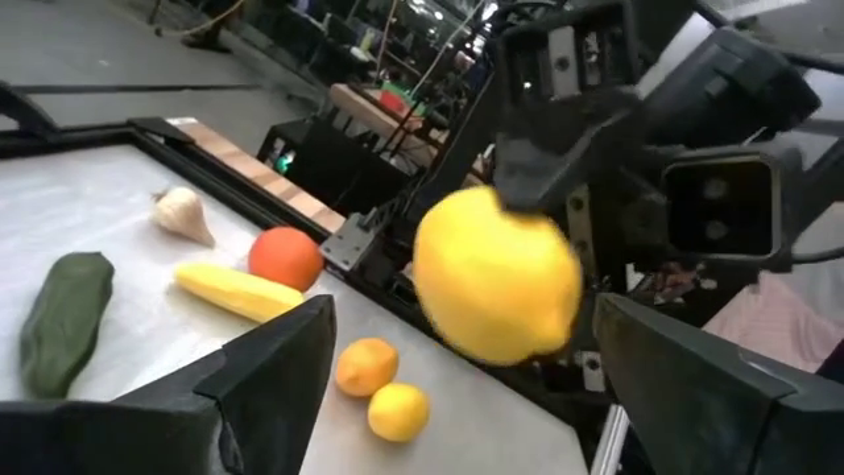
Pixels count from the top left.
The end effector points straight at the green fruit at (60, 330) after shifting 24.6 cm left and 9.1 cm down.
Relative to the gripper, the red fruit at (285, 257) is on the left.
The approach-axis offset between the TCP and the red fruit at (285, 257) is 30.6 cm.
